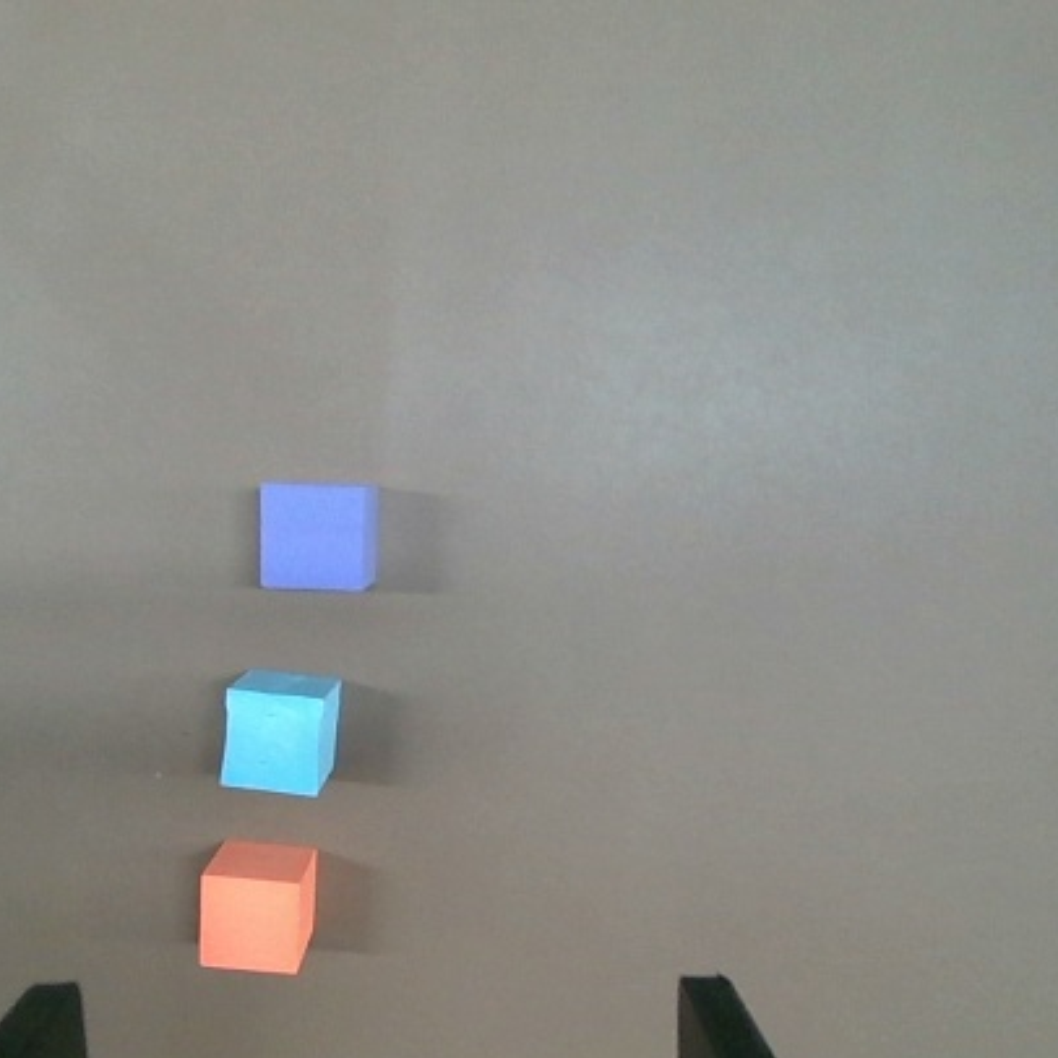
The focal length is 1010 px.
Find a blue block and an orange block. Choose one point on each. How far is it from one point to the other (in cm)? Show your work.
Blue block: pixel (319, 527), depth: about 57.8 cm
Orange block: pixel (254, 884), depth: about 61.6 cm
Gap across the image: about 21.9 cm
Depth gap = 61.6 - 57.8 = 3.8 cm
Straight-line distance = sqrt(gap across the image^2 + depth gap^2) = sqrt(21.9^2 + 3.8^2) = 22.2 cm
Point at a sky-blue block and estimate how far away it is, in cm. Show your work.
Location: (282, 715)
Opposite edges: (274, 790), (285, 673)
Span in the image = sqrt((285 - 274)^2 + (790 - 673)^2) = 118 px
Real span: about 7.4 cm
Depth = focal length * real span / span in the image = 1010 * 7.4 / 118 = 63.3 cm
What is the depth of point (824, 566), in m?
0.62
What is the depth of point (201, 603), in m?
0.65
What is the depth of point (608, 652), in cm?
63.7
